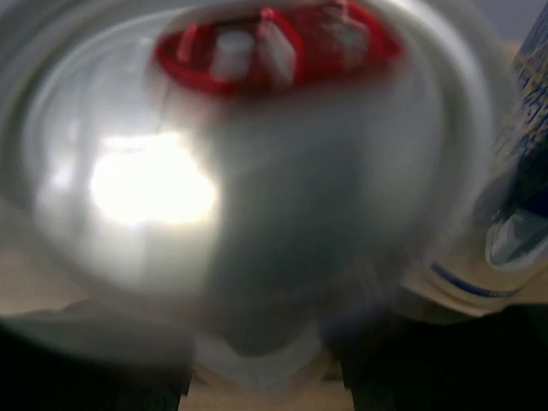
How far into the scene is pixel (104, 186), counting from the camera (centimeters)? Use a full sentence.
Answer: The z-distance from the camera to pixel (104, 186) is 18.8 centimetres.
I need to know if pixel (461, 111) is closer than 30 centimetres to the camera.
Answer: yes
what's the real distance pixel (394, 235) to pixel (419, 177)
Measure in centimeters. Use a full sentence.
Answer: Pixel (419, 177) lies at a distance from pixel (394, 235) of about 3.7 centimetres.
